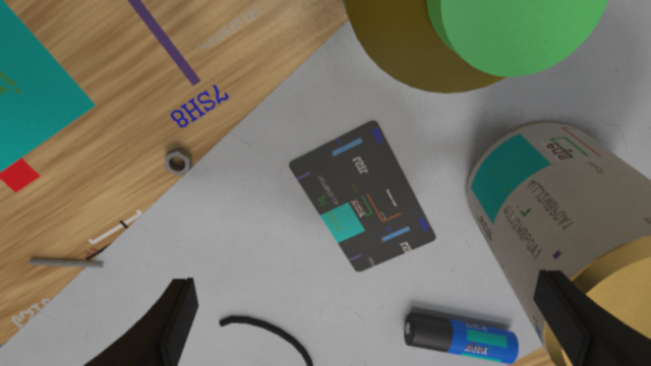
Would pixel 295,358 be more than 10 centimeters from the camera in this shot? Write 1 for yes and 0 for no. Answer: 1
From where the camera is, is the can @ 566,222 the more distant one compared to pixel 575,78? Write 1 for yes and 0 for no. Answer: 0
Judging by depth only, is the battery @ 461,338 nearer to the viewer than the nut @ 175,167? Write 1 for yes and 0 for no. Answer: 0
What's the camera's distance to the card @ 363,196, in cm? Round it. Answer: About 26 centimeters
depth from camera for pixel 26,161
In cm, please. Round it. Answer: About 25 centimeters
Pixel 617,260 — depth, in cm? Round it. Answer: About 15 centimeters
